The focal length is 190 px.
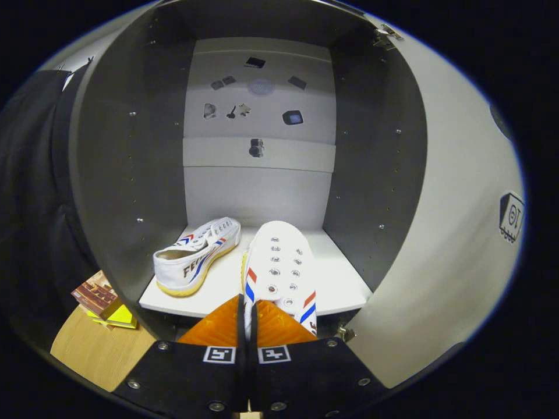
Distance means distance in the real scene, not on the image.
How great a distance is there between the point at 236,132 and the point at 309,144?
0.534 ft

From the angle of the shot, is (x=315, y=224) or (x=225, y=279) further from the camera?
(x=315, y=224)

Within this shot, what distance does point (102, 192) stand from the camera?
13.0 centimetres

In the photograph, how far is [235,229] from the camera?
0.349m

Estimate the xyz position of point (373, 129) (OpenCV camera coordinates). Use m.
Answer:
(0.161, -0.150, 0.261)

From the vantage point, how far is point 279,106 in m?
0.368

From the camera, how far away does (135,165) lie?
7.47 inches

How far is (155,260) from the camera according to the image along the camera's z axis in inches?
7.67

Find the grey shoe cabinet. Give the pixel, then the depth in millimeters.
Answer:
(126,174), 173 millimeters

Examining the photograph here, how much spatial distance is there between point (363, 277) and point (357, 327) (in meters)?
0.099

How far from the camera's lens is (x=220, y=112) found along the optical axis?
0.351m

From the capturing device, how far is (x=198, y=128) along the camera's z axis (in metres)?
0.354

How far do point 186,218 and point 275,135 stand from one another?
0.303m

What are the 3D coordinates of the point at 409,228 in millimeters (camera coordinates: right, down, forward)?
(164, 24, 196)

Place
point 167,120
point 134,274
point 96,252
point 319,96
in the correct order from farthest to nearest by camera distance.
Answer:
point 319,96, point 167,120, point 134,274, point 96,252

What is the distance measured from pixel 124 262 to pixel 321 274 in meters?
0.298

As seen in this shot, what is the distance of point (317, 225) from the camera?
486 mm

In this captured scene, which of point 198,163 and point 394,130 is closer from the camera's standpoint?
point 394,130
